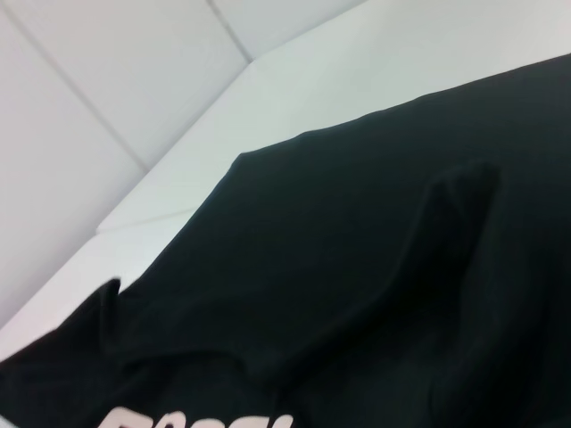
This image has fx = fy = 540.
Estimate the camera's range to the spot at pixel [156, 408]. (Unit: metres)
0.403 metres from the camera.

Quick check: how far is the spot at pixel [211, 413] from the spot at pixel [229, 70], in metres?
0.951 metres

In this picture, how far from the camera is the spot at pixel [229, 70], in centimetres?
Close to 119.9 centimetres.

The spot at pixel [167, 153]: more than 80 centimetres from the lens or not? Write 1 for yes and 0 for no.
1

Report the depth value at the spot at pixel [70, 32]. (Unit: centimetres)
Roughly 95.0 centimetres.

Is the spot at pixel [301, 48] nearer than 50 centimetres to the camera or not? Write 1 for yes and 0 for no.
0

